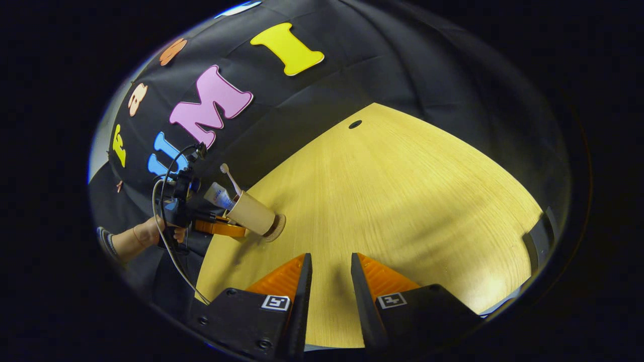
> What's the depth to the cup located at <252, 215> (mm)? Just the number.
339
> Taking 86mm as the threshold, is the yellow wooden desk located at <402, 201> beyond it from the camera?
yes
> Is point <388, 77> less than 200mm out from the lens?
no
